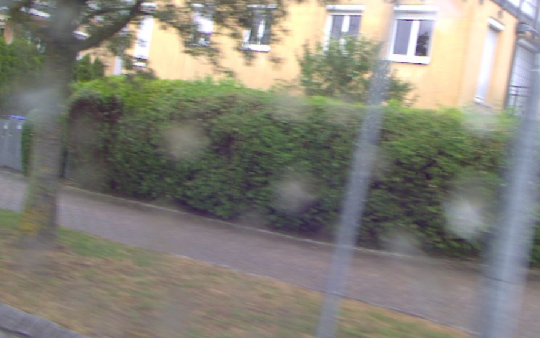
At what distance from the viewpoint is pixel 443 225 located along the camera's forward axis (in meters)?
8.66

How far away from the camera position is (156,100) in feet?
37.9

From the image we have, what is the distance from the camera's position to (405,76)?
1548 cm

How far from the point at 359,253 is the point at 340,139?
5.60ft

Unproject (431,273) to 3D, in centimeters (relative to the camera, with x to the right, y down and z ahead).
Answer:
(217, 135, 787)

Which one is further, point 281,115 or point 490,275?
point 281,115

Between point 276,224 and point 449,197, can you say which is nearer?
point 449,197

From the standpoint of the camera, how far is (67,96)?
5.89 m

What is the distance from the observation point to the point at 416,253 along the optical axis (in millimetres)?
8978

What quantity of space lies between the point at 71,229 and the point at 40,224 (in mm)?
3103

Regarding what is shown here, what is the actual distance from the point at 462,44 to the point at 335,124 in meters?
6.65

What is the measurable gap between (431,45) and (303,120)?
683 centimetres

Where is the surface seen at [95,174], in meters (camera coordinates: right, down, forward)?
(-3.60, 0.10, 12.78)

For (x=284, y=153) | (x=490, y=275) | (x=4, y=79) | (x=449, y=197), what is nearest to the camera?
(x=490, y=275)

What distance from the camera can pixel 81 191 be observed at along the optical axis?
511 inches

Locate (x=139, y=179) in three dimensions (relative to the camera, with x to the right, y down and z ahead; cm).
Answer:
(-254, 20, 1197)

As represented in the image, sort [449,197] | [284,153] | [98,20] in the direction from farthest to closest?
[284,153], [449,197], [98,20]

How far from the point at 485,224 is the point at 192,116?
17.8 ft

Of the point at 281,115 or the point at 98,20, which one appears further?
the point at 281,115

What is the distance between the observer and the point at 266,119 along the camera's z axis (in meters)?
10.0

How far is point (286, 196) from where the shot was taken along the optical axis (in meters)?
9.63

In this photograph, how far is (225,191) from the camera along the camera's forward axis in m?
10.6

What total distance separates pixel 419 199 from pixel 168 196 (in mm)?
4945
